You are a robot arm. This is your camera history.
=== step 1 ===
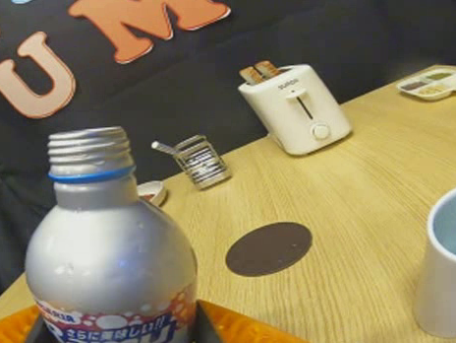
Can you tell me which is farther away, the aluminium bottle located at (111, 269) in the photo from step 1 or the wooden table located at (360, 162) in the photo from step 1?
the wooden table
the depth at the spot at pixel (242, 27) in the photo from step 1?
32.7 inches
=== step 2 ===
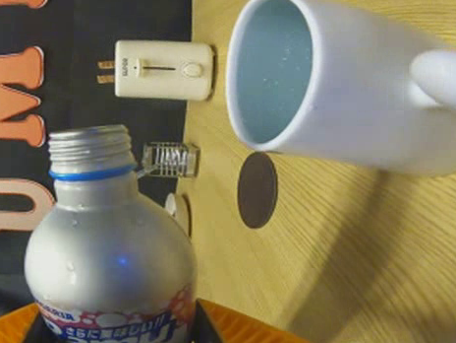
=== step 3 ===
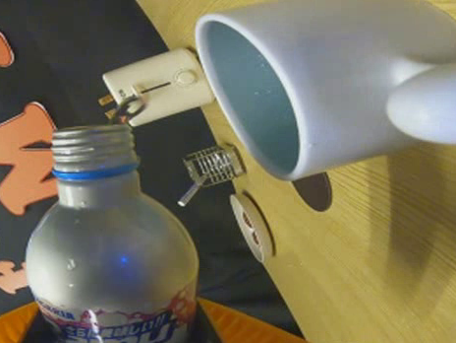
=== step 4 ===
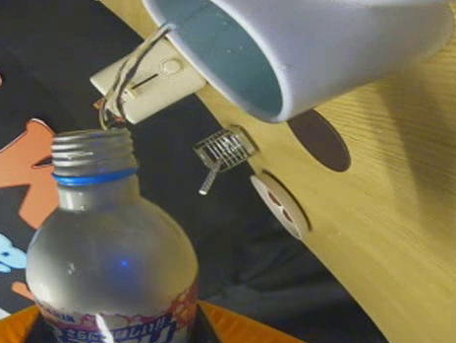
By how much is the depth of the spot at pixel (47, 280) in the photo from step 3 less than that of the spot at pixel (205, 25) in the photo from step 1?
29.5 inches
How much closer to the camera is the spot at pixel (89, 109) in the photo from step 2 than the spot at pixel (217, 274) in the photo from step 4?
19.9 inches
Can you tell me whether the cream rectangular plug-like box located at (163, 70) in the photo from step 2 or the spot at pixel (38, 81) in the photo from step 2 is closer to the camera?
the cream rectangular plug-like box located at (163, 70) in the photo from step 2
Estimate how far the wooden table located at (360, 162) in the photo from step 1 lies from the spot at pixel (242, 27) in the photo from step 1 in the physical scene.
23.1 inches
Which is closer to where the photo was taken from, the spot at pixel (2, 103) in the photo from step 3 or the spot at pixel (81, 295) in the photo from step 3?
the spot at pixel (81, 295) in the photo from step 3
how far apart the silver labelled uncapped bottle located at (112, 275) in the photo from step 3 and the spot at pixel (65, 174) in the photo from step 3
1.6 inches
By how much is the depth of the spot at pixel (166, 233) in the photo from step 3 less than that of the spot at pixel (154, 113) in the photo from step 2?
33.1 inches
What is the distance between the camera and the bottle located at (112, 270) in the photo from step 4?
3.5 inches
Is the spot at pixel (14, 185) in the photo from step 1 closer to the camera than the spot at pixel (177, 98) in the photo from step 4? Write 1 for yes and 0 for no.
0
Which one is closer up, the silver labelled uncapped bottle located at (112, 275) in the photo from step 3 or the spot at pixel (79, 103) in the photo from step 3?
the silver labelled uncapped bottle located at (112, 275) in the photo from step 3
